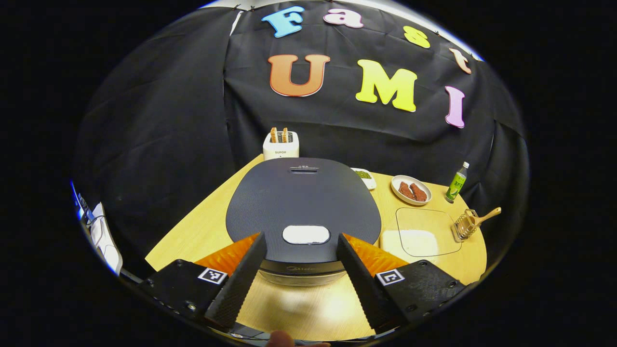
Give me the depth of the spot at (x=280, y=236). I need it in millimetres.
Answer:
Around 150 mm
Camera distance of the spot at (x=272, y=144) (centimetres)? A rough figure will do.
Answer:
Around 46 cm
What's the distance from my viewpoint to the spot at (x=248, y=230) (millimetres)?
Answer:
Around 154 mm
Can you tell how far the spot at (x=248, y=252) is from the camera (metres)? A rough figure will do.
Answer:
Around 0.10 m
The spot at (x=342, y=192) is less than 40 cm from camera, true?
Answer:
Yes
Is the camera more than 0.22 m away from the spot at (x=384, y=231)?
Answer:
Yes
